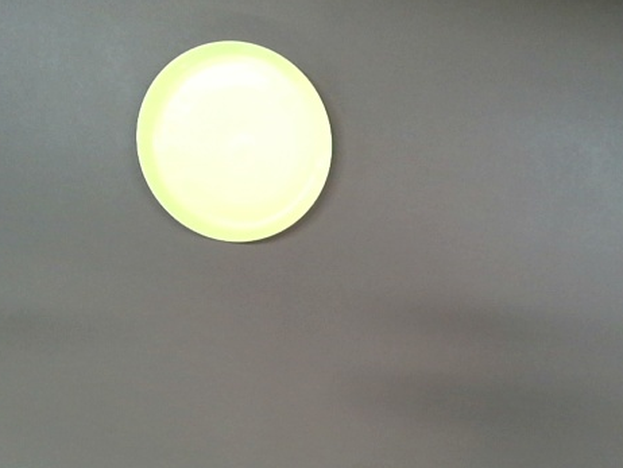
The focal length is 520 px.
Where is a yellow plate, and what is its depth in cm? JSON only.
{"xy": [233, 142], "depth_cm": 50.9}
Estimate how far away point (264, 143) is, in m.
0.511
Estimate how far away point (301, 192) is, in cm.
52.1
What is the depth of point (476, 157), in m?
0.529
